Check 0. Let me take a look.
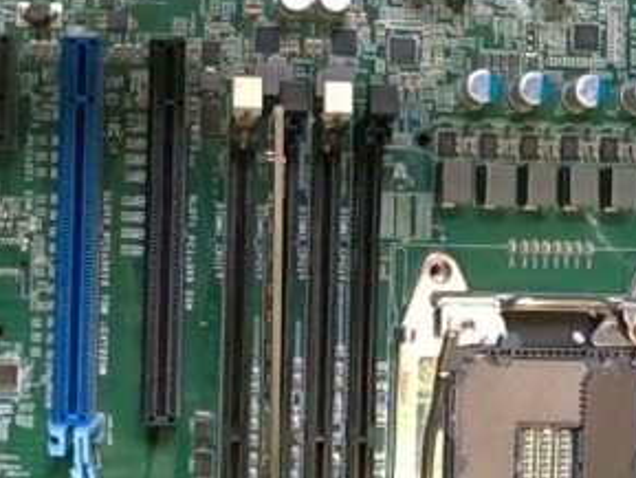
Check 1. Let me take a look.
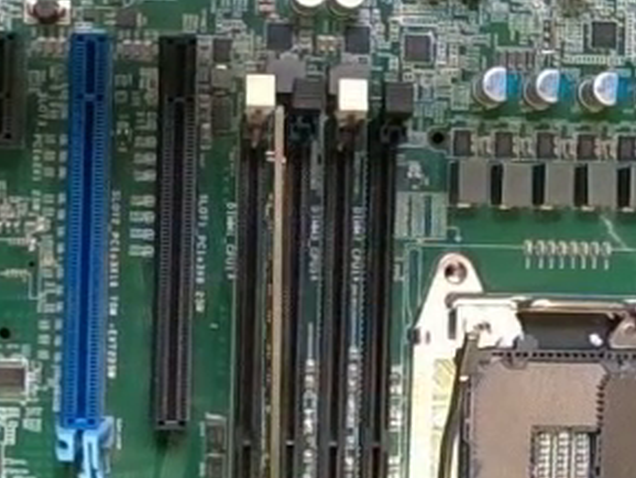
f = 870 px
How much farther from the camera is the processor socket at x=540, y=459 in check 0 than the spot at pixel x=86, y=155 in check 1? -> 3.0 cm
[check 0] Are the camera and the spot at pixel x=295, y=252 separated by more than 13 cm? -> Yes
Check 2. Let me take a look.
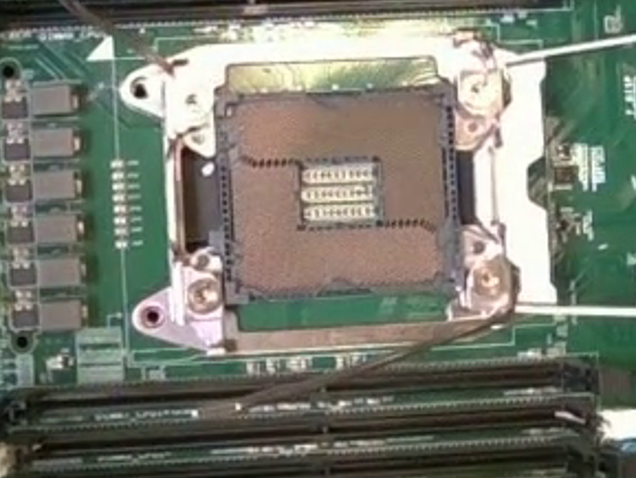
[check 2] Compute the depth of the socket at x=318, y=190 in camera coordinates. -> About 21.8 cm
